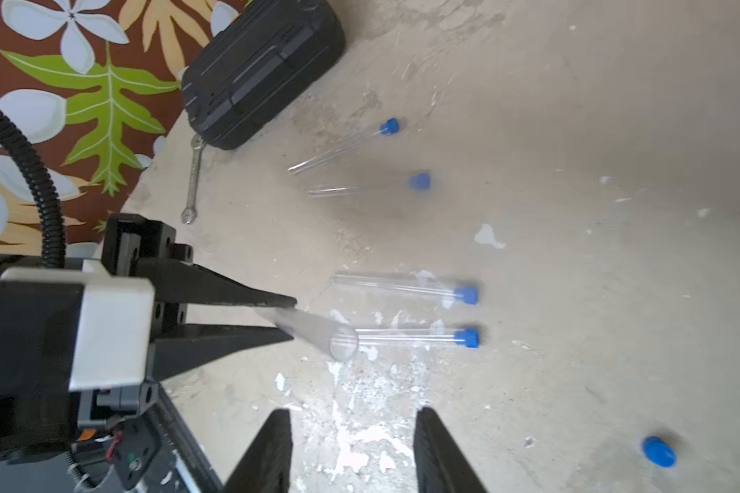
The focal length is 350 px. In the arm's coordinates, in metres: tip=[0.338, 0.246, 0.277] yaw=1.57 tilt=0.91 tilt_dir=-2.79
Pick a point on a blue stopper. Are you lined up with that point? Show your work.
Blue stopper: pixel (659, 453)
Where the gripper would land if lowered vertically: (470, 393)
Error right in the image ≈ 0.125 m
Error up in the image ≈ -0.033 m
Image right, in the arm's axes = (cos(yaw), sin(yaw)) = (cos(1.57), sin(1.57)) = (0.001, 1.000)
Image up, in the arm's axes = (-sin(yaw), cos(yaw)) = (-1.000, 0.001)
Move = error right · image right + error up · image up = 0.125 · (0.001, 1.000) + (-0.033) · (-1.000, 0.001) = (0.033, 0.125) m
New position = tip + move = (0.338, 0.246) + (0.033, 0.125) = (0.371, 0.371) m
Length of the move = √(0.033² + 0.125²) = 0.129 m
Lined up (within 0.02 m)? 0.129 ≥ 0.02, so no
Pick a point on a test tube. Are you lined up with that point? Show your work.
Test tube: pixel (356, 142)
Where the gripper would land if lowered vertically: (470, 393)
Error right in the image ≈ -0.107 m
Error up in the image ≈ 0.272 m
Image right, in the arm's axes = (cos(yaw), sin(yaw)) = (cos(1.57), sin(1.57)) = (0.001, 1.000)
Image up, in the arm's axes = (-sin(yaw), cos(yaw)) = (-1.000, 0.001)
Move = error right · image right + error up · image up = -0.107 · (0.001, 1.000) + 0.272 · (-1.000, 0.001) = (-0.272, -0.107) m
New position = tip + move = (0.338, 0.246) + (-0.272, -0.107) = (0.066, 0.139) m
Length of the move = √((-0.272)² + (-0.107)²) = 0.292 m
Lined up (within 0.02 m)? 0.292 ≥ 0.02, so no
